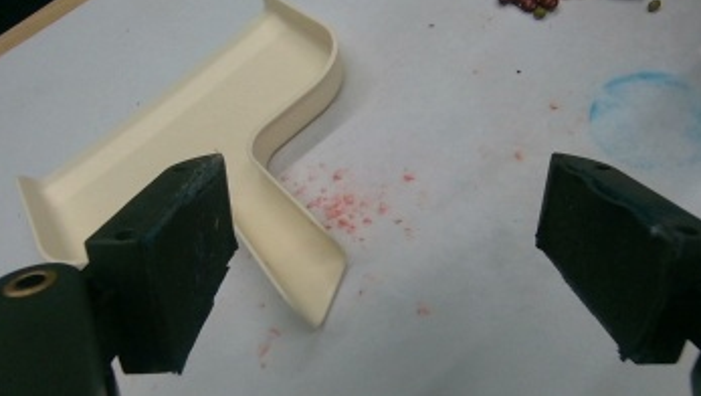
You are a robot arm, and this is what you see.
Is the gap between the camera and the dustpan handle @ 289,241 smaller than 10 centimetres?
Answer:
no
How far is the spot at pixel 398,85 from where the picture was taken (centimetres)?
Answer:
From the viewpoint of this photo, the spot at pixel 398,85 is 21.7 centimetres away.
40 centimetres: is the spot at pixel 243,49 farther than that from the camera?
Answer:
no
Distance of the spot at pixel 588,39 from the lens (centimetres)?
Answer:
Looking through the camera, the spot at pixel 588,39 is about 19.8 centimetres away.
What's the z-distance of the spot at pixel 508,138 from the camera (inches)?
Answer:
From where the picture was taken, the spot at pixel 508,138 is about 7.2 inches away.
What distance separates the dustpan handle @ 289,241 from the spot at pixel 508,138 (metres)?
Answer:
The 3D distance between the dustpan handle @ 289,241 and the spot at pixel 508,138 comes to 0.102 metres.
